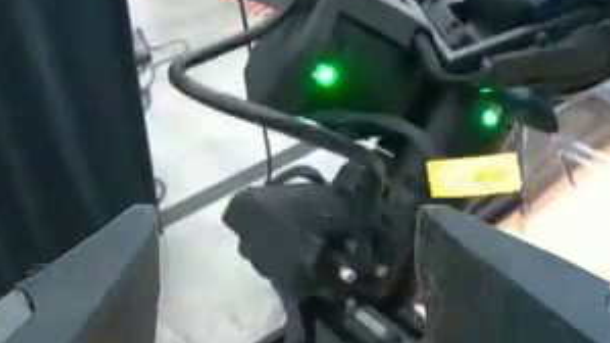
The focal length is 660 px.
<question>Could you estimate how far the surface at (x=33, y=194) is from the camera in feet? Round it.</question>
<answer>Somewhere near 5 feet.</answer>
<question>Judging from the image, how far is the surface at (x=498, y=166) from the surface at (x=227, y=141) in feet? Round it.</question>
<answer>7 feet or so.</answer>
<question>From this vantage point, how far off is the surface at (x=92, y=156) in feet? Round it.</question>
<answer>Around 5 feet.</answer>
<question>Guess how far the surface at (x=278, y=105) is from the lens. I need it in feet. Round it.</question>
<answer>About 1 foot.</answer>
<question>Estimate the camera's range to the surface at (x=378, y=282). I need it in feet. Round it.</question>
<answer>1 foot from the camera.</answer>
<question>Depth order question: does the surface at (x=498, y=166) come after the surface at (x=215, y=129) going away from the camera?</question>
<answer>no</answer>
